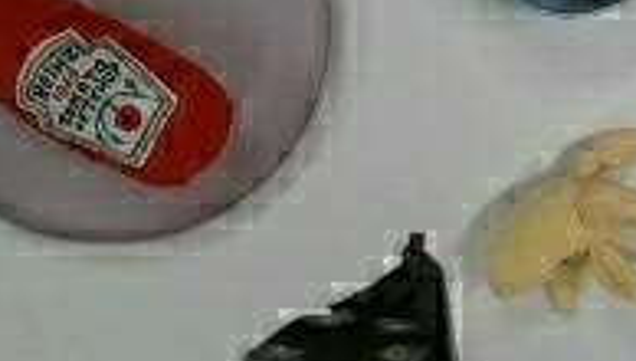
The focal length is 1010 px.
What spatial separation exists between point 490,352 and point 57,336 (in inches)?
10.01

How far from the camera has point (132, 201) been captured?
2.013ft

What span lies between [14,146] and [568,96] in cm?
33.1

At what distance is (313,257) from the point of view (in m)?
0.603

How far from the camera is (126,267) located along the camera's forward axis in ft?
2.016

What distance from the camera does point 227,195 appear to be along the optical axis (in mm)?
597

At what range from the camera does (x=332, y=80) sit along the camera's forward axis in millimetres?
600

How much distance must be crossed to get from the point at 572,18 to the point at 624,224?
0.409 ft

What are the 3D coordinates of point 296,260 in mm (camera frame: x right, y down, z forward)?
(-12, 47, 604)

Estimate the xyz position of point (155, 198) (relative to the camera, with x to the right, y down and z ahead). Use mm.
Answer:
(-95, 10, 607)

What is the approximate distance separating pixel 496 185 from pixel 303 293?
0.430ft

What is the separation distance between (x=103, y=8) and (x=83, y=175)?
0.100 meters

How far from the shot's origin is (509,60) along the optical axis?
0.591 metres

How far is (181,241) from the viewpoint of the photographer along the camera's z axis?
0.611 metres

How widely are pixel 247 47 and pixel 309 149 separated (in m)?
0.070

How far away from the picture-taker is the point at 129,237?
0.613 metres

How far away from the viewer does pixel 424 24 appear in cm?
59.4

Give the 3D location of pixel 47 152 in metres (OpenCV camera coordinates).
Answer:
(-0.160, -0.017, 0.614)
